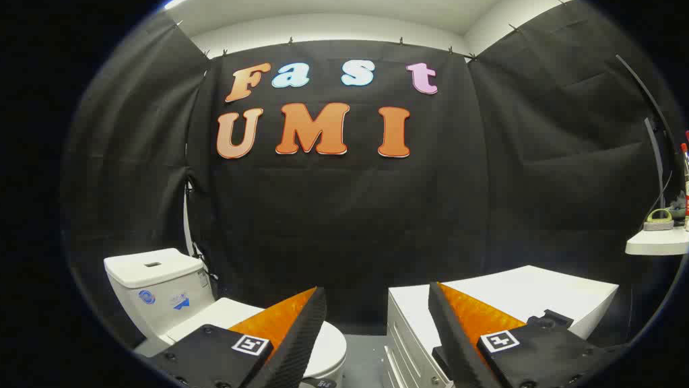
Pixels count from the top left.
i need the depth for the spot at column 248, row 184 ~117.9 cm
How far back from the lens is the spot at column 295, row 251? ~114.7 cm
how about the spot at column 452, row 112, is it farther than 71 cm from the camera yes
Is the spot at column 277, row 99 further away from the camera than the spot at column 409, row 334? yes
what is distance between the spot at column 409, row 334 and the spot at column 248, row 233 ~110.8 cm
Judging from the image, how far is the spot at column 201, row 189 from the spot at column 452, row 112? ~167.8 cm
